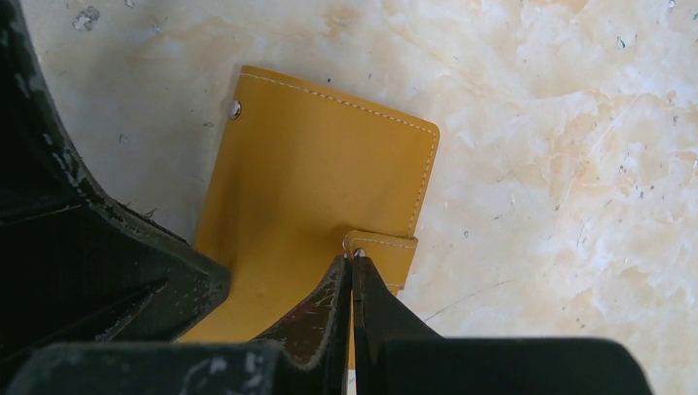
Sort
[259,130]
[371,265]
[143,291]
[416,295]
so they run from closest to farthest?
[143,291]
[371,265]
[259,130]
[416,295]

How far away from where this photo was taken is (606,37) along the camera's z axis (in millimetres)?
194

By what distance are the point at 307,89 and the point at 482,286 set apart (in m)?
0.121

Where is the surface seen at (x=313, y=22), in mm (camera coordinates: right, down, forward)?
(-13, -66, 160)

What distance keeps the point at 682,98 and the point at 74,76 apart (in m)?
0.275

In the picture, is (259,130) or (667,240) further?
(667,240)

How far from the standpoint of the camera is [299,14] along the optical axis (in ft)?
0.520

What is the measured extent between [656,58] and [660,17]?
19 mm

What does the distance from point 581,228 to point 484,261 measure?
0.057m

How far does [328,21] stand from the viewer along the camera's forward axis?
0.161 meters

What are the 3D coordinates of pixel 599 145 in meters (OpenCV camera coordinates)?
(0.124, -0.026, 0.202)

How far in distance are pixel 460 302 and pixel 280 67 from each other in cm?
13.0

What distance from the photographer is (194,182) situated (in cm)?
15.8

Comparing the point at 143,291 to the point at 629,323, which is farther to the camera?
the point at 629,323

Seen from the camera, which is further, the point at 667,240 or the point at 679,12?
the point at 667,240

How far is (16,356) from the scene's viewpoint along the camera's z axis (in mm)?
75

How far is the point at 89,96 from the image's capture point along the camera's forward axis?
0.145 m

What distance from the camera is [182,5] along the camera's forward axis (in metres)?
0.148

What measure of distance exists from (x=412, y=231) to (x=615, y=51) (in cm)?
13.5

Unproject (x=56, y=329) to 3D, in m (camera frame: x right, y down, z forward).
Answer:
(-0.056, 0.025, 0.082)

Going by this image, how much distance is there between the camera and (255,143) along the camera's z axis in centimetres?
15.1

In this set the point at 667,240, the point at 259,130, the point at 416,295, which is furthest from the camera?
the point at 667,240

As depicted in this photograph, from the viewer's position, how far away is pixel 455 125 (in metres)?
0.181
